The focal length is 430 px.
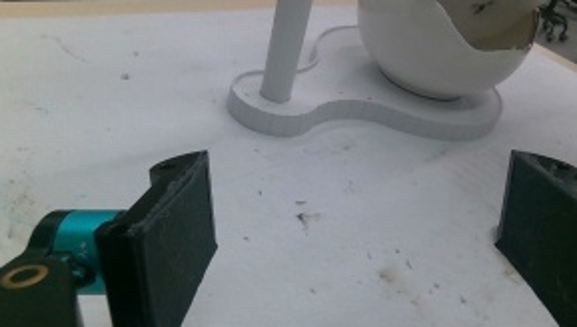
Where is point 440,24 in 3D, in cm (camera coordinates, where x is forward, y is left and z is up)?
(28.0, -10.0, 9.1)

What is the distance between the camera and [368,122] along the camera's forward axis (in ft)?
1.03

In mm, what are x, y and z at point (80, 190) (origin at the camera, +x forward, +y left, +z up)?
(209, 96, -13)

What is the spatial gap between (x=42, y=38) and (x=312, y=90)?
186mm

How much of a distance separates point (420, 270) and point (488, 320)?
0.04 meters

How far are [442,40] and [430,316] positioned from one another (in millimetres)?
182

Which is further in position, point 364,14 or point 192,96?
point 364,14

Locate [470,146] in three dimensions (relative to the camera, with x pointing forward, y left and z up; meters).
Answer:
(0.321, -0.139, 0.013)

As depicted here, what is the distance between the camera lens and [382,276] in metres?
0.20

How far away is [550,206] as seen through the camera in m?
0.08

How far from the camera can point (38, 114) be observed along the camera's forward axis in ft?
0.80

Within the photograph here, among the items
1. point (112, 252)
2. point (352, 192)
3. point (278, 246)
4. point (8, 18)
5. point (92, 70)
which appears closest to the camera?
point (112, 252)

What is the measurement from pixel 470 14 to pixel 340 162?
15.5cm

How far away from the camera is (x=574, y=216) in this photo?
76 millimetres

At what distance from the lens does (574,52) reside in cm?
300.4

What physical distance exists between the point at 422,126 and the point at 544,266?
236 millimetres

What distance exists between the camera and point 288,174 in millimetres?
249

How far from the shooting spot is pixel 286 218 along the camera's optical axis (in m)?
0.22

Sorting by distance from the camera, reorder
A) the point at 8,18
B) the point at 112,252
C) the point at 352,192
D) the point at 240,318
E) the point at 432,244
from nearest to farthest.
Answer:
the point at 112,252, the point at 240,318, the point at 432,244, the point at 352,192, the point at 8,18

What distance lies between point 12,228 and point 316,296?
129 millimetres

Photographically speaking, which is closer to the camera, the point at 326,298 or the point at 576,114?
the point at 326,298

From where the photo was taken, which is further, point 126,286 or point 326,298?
point 326,298

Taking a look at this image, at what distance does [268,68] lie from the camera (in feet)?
0.90
